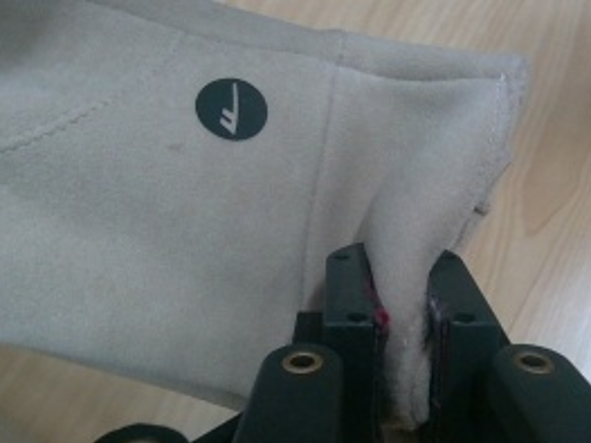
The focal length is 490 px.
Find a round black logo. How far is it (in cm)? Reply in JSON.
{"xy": [230, 104], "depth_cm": 15.4}
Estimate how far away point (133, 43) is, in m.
0.162
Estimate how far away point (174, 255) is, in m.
0.132
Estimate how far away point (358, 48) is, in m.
0.157
